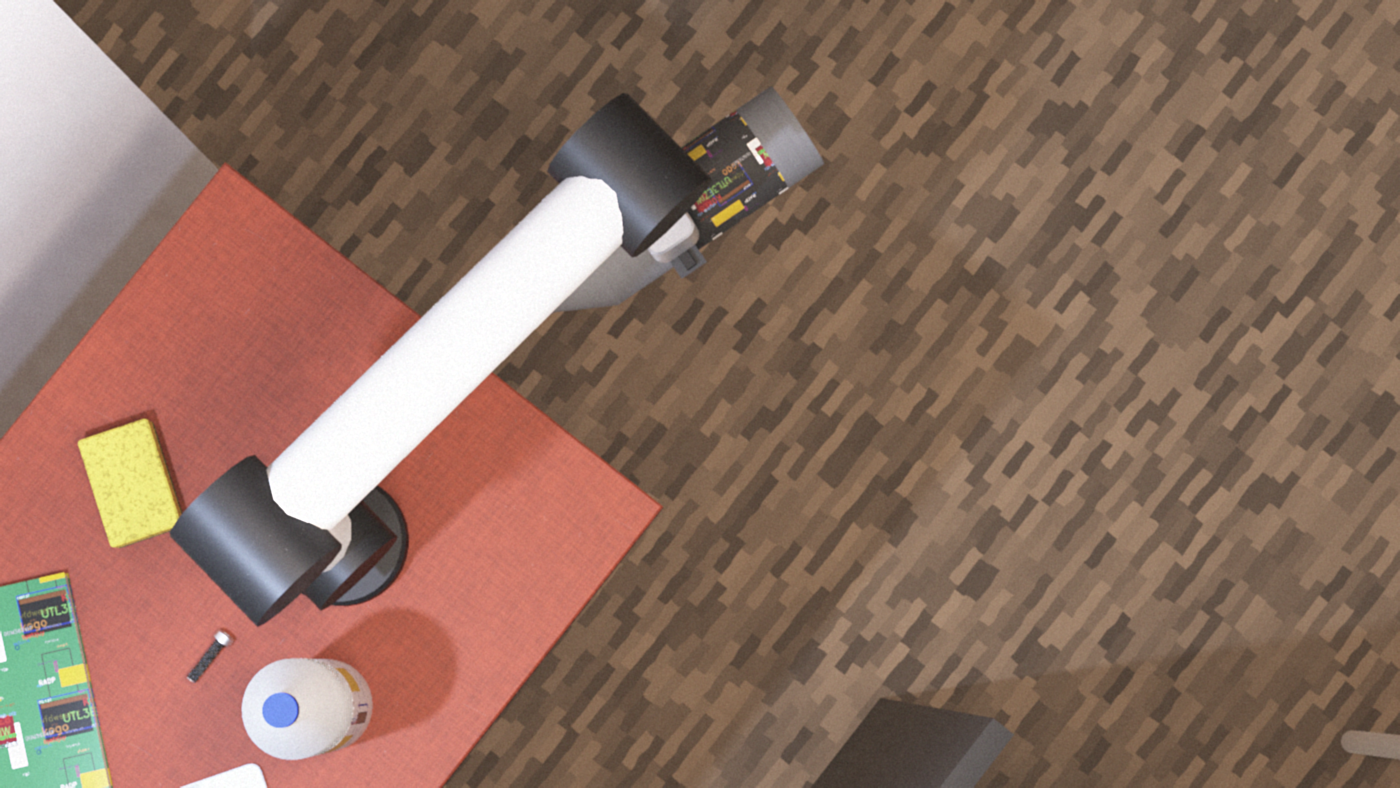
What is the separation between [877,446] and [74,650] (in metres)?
1.260

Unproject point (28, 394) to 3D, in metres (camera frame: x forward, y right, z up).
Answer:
(3.496, -0.791, -0.001)

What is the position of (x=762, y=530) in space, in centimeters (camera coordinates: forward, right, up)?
(374.6, 7.9, -17.2)

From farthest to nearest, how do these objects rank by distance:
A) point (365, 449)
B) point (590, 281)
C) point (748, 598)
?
point (748, 598)
point (590, 281)
point (365, 449)

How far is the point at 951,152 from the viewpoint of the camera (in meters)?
3.790

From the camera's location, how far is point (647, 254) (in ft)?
8.950

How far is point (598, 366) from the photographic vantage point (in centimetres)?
376.6

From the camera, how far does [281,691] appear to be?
2543 mm

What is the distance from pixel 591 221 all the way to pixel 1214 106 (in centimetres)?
154.8

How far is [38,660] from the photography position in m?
2.812

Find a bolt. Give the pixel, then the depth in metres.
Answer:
(210, 655), 2.818 metres

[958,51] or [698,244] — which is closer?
[698,244]

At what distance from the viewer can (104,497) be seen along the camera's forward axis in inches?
110.75

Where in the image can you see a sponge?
[131, 483]

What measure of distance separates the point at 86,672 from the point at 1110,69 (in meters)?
1.625

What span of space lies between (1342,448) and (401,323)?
142.4cm

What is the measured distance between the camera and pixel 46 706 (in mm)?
2808

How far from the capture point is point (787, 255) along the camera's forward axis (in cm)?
377.8

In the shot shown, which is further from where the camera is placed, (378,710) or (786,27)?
(786,27)
